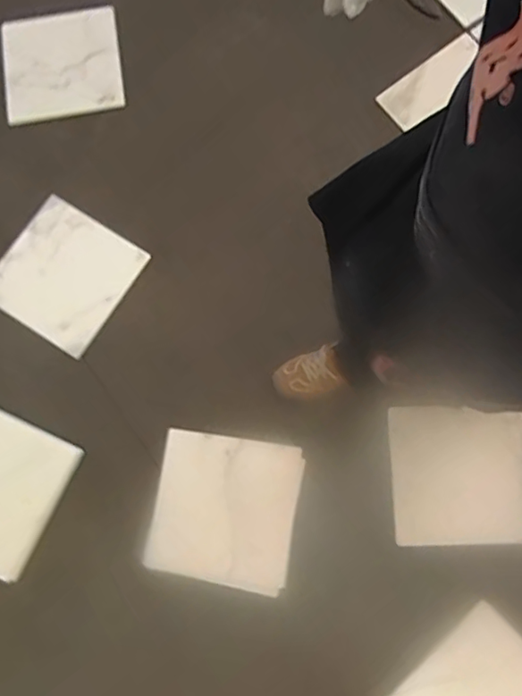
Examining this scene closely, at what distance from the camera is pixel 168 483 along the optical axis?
1.187m

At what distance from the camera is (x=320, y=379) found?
1.237 meters

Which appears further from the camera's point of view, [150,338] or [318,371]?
[150,338]

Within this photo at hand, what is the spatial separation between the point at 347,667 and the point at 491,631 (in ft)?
3.914

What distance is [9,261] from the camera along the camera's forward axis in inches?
56.55

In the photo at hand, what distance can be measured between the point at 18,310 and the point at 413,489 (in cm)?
107.8

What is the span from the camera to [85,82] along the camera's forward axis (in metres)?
1.639

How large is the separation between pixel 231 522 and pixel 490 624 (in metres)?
0.625

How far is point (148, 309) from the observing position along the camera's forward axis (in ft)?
5.236

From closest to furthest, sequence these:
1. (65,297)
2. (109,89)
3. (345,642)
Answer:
(65,297) → (109,89) → (345,642)

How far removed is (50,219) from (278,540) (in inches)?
39.75

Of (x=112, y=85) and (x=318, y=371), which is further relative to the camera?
(x=112, y=85)

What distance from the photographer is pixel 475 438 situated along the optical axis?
47.00 inches

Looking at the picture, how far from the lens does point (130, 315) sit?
1.540 metres

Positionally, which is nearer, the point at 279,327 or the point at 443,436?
the point at 443,436

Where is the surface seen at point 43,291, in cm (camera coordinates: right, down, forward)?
(-57.1, -14.7, 144.4)

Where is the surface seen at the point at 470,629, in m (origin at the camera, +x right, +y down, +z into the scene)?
(0.469, 0.629, 1.195)

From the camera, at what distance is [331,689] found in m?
2.087

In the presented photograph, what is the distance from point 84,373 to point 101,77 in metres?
0.906

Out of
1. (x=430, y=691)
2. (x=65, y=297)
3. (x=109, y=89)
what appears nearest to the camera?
(x=430, y=691)

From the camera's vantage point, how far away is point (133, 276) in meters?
1.442

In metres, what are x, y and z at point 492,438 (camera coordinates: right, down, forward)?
(0.509, 0.199, 1.184)

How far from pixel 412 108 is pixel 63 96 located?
39.56 inches
